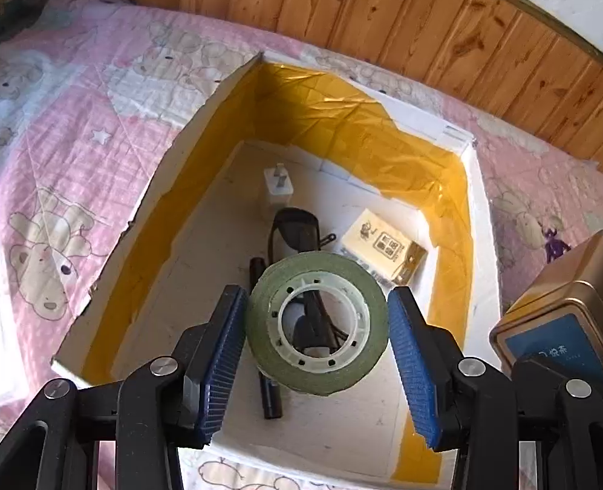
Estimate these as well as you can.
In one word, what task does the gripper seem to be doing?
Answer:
Grasping
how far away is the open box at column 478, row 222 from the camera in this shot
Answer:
Around 26.3 cm.
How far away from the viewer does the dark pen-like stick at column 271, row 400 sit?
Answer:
Looks like 24.6 cm.
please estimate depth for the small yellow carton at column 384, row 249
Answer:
That's 32.4 cm.
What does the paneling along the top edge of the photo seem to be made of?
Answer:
Wooden planks
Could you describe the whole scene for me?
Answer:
A gripper with blue-padded fingers has a roll of green tape between them, above an open white box whose inner walls are lined with yellow-brown tape. Inside the box are a white charger, sunglasses, a small printed carton and a dark stick-like item. The box sits on a pink quilted cloth with cartoon animals, with wood paneling behind it and a gold-brown container at the right.
